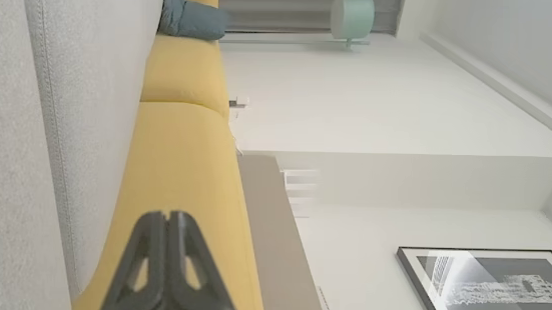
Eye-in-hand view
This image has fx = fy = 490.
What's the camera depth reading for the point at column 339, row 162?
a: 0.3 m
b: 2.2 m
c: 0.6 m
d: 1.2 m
b
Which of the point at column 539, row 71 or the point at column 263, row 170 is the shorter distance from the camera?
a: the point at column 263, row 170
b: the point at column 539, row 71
a
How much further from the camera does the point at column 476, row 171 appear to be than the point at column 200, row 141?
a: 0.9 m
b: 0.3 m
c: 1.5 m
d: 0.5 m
a
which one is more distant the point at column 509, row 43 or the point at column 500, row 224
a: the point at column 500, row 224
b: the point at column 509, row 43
b
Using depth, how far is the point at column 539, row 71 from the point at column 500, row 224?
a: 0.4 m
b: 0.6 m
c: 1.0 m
c
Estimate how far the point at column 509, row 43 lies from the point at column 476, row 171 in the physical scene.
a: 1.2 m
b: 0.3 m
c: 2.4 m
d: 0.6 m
a
